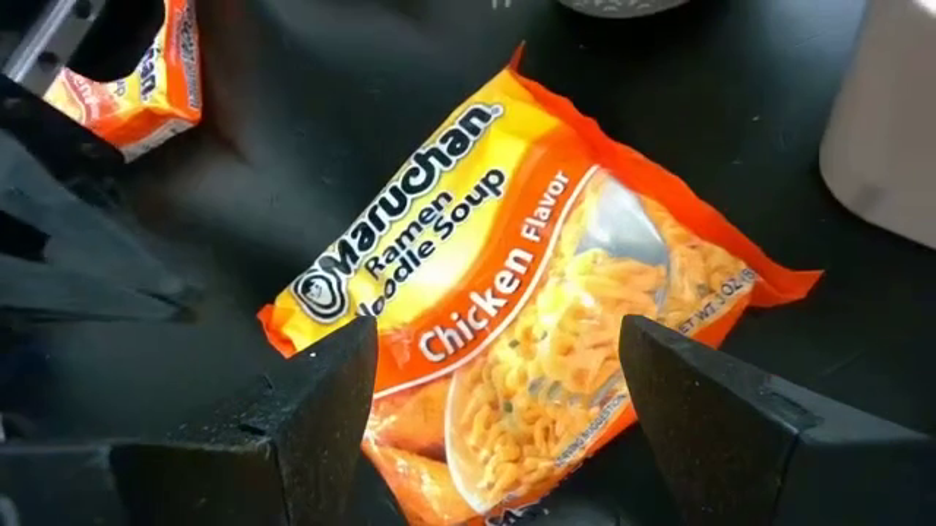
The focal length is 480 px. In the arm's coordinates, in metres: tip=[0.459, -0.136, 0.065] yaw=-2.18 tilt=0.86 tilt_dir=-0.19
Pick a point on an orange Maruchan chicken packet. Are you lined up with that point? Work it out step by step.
Orange Maruchan chicken packet: pixel (541, 278)
Spot straight below the gripper: (547, 363)
Offset right in the image: about 0.001 m
Offset up in the image: about 0.024 m
Image right, in the arm's axes = (cos(yaw), sin(yaw)) = (cos(-2.18), sin(-2.18)) = (-0.572, -0.820)
Image up, in the arm's axes = (-sin(yaw), cos(yaw)) = (0.820, -0.572)
Move = offset right * image right + offset up * image up = 0.001 * (-0.572, -0.820) + 0.024 * (0.820, -0.572) = (0.019, -0.015) m
New position = tip + move = (0.459, -0.136) + (0.019, -0.015) = (0.478, -0.151) m
Distance to move = sqrt(0.019^2 + (-0.015)^2) = 0.024 m
Lined up (within 0.02 m)? 0.024 >= 0.02, so no
